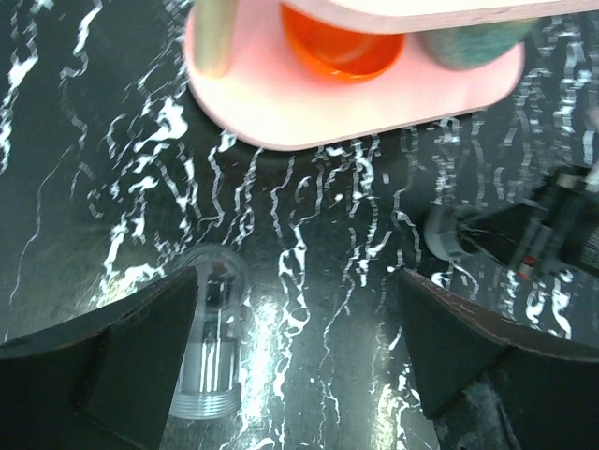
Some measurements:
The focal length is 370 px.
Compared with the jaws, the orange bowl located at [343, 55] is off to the right.
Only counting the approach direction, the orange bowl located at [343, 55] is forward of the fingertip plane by 0.245m.
